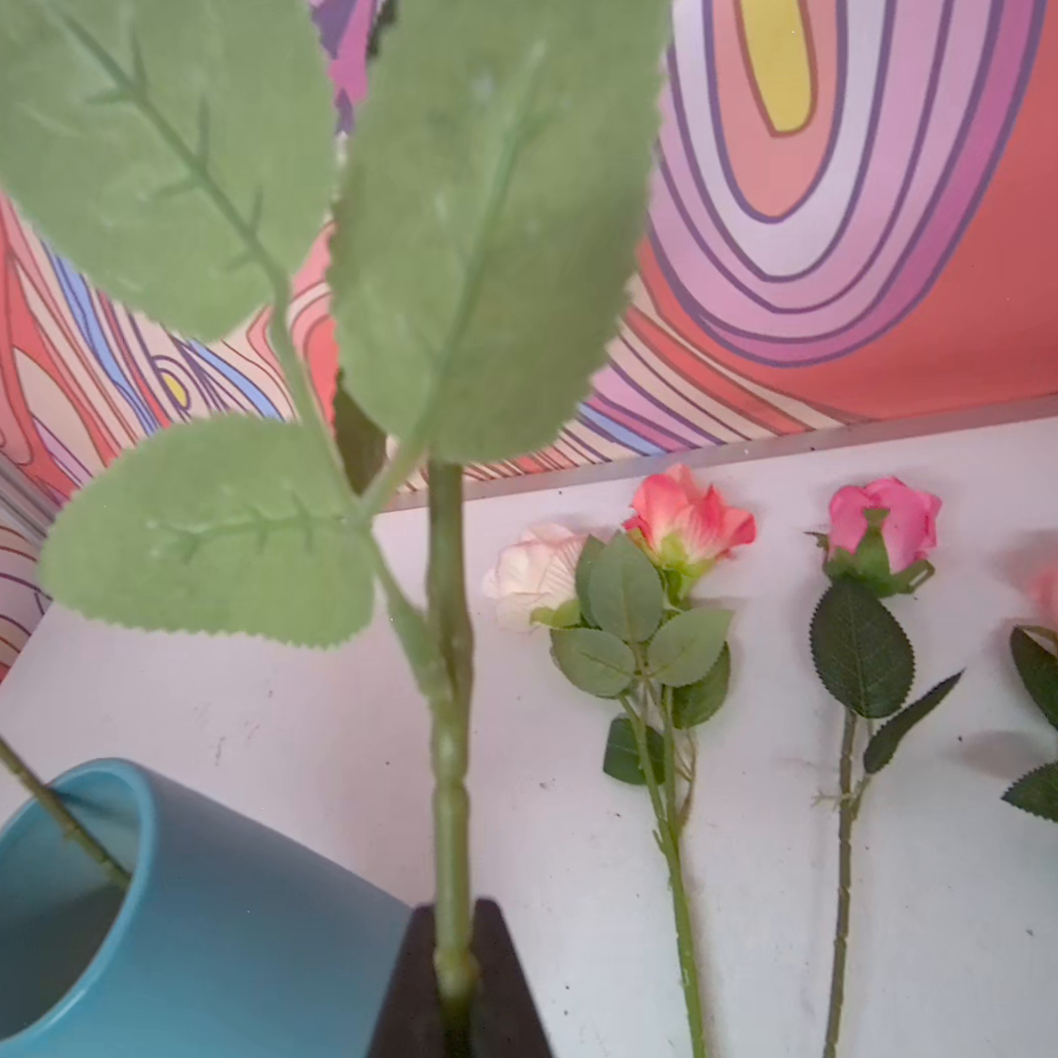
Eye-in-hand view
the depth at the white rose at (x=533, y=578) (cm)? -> About 40.6 centimeters.
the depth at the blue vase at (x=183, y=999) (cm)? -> About 17.0 centimeters.
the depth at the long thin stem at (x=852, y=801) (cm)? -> About 30.2 centimeters.
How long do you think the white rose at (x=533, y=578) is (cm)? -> I'd say 6.6 centimeters.
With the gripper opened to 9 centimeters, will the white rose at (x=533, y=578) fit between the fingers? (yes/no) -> yes
